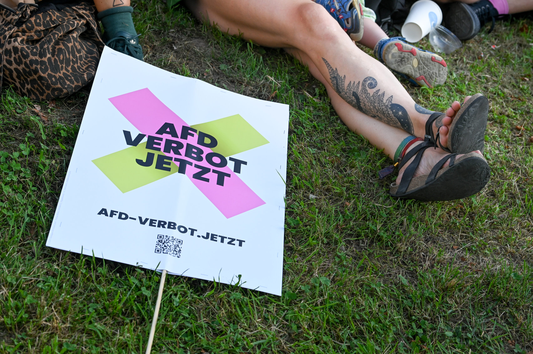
Query: Tell me how wide the white paper placard located at <176, 177> is. Roughly is fine. Spell it out.
Result: fifty-four centimetres
Query: Edge to edge, how wide is the dark green sock located at <116, 22>? Roughly is fine. Spell it out.
Result: eight centimetres
Query: Sanity check: how long is the black strap sandal located at <442, 179> really? Roughly is fine. Spell it out.
Result: twenty-three centimetres
Query: At what distance from the camera does the black sneaker located at <126, 45> appear? Roughly is fine. Spell it out.
Result: one hundred thirty-one centimetres
Query: From where this photo was taken, how far away is the black strap sandal located at <442, 179>? Roughly is fine. Spell it out.
Result: one hundred sixteen centimetres
